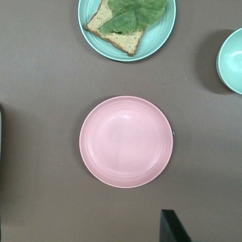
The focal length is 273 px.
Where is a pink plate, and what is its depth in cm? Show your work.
Position in the image: (126, 141)
Opposite edges: (79, 142), (173, 142)
Span in the image = 173 - 79 = 94 px
Physical span: about 20.3 cm
Depth = focal length * physical span / span in the image = 273 * 20.3 / 94 = 59.0 cm
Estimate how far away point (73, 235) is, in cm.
63.0
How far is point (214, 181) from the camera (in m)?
0.604
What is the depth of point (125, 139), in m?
0.603
